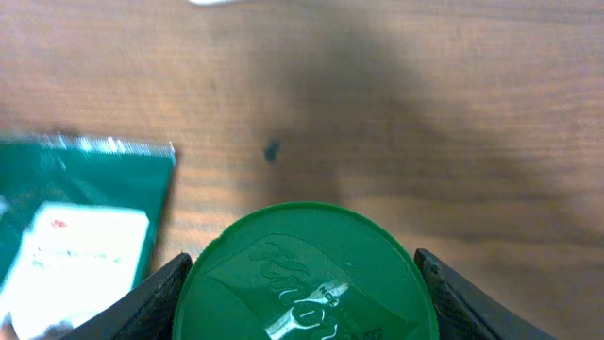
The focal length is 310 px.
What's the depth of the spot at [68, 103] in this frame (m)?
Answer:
The camera is 0.21m from the spot at [68, 103].
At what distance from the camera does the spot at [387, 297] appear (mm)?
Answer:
Roughly 78mm from the viewpoint.
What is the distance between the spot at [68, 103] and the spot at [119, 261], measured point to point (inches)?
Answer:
Just about 5in.
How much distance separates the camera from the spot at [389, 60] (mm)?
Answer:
About 231mm from the camera.
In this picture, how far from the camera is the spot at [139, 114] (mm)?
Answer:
Maybe 212mm.
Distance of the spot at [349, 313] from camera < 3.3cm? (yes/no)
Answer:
no
